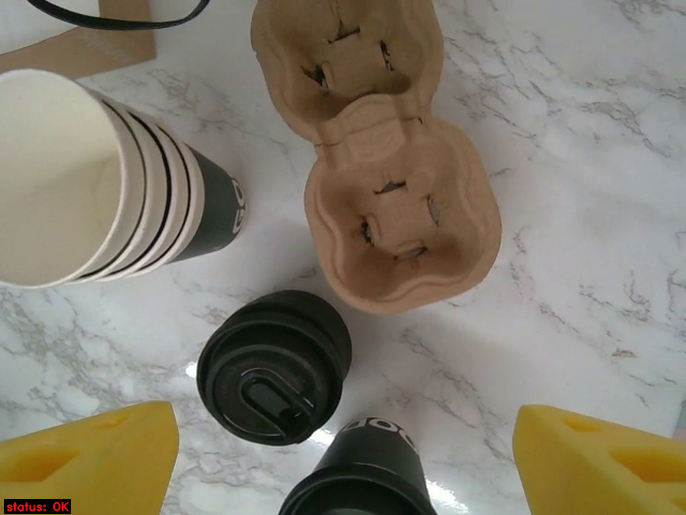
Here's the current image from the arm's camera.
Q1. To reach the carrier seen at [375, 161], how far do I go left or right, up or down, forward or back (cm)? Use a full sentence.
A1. 1.7 cm to the right, 2.0 cm up and 18.9 cm forward to get there.

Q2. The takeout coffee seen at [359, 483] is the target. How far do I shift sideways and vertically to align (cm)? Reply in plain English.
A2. 0.7 cm to the right and 11.3 cm down to line up with the takeout coffee seen at [359, 483].

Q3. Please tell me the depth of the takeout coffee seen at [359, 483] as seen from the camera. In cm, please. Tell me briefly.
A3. Roughly 20.5 cm from the viewpoint.

